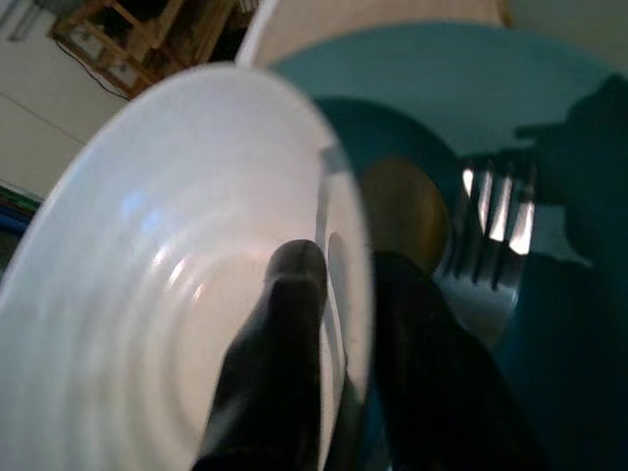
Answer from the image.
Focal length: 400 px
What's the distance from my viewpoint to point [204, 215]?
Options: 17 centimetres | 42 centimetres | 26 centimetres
17 centimetres
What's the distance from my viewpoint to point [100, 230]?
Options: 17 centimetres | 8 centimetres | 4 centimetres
17 centimetres
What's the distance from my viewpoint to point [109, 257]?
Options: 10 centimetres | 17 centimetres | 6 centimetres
17 centimetres
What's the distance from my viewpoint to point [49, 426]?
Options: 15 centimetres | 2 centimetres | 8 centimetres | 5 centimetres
15 centimetres
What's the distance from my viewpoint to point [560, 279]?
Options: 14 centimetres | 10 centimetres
10 centimetres
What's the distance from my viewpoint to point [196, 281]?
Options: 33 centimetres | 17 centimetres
17 centimetres
